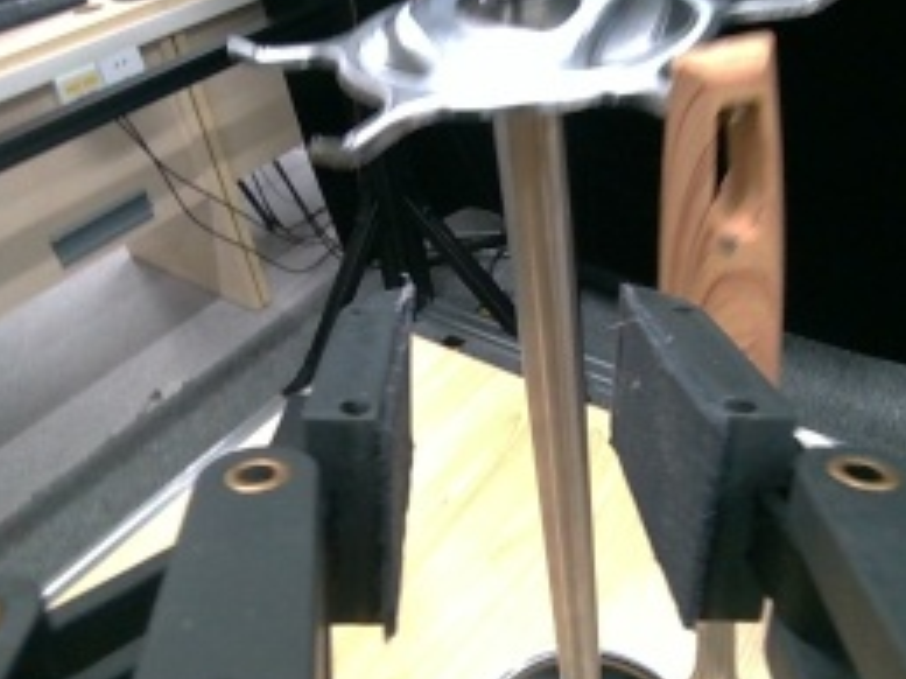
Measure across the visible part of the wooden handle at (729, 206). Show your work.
True size ≈ 1.9 cm
Edge pixels: (662, 206), (781, 206)
Size in pixels = 781 - 662 = 119 px
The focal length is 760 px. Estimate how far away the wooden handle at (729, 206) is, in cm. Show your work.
Distance = focal length · true size / size in pixels = 760 · 1.9 / 119 = 12.1 cm
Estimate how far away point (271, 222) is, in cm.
202.5
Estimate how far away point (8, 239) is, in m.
1.333
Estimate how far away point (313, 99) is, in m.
1.398
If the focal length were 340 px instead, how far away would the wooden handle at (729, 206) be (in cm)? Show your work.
Distance = focal length · true size / size in pixels = 340 · 1.9 / 119 = 5.4 cm
